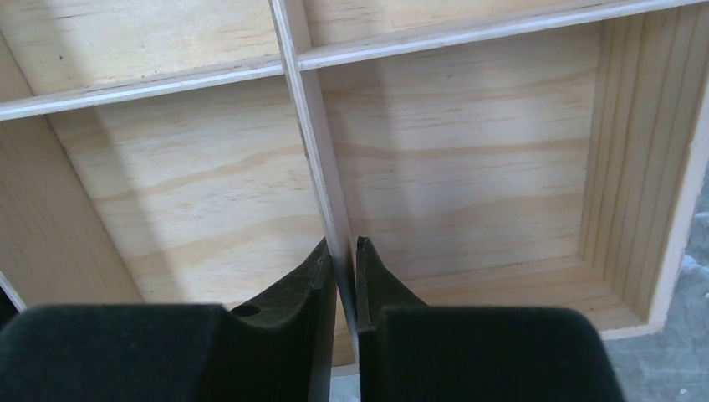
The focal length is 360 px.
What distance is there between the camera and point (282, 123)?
0.144m

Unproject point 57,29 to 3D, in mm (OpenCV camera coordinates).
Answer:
(-110, -61, 130)

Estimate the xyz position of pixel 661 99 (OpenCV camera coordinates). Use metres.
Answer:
(0.094, -0.031, 0.112)

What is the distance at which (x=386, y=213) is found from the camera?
0.161m

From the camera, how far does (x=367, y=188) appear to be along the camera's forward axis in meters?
0.157

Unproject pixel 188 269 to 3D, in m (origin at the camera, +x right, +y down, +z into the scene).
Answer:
(-0.084, 0.034, 0.175)

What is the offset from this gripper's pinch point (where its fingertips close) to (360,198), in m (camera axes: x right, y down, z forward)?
(0.006, -0.019, 0.009)

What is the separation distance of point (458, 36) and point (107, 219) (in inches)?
6.49

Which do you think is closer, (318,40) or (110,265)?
(318,40)

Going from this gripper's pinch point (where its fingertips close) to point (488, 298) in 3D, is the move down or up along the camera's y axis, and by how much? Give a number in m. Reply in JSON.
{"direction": "down", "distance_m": 0.025}

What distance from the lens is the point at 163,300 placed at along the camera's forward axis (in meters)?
0.181

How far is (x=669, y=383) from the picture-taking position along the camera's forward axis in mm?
217

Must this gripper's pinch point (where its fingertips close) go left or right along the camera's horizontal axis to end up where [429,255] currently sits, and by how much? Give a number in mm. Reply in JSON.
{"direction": "right", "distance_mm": 38}

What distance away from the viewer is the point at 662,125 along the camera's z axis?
11.3cm

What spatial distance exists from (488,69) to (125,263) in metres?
0.183

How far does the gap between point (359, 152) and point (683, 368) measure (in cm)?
23.3

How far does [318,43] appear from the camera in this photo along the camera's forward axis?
0.426 feet

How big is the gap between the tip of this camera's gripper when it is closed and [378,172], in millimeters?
33

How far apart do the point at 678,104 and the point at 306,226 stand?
5.43 inches

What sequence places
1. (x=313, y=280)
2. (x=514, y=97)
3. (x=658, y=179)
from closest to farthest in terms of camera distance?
(x=313, y=280) < (x=658, y=179) < (x=514, y=97)

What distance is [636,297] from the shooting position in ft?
0.441

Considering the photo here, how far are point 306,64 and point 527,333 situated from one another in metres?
0.079

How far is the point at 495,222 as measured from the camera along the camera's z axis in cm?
16.3

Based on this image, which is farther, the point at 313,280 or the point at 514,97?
the point at 514,97

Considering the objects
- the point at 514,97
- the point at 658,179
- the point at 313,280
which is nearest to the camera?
the point at 313,280

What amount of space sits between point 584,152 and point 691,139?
4.7 centimetres

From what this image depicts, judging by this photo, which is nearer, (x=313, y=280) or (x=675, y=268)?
(x=313, y=280)
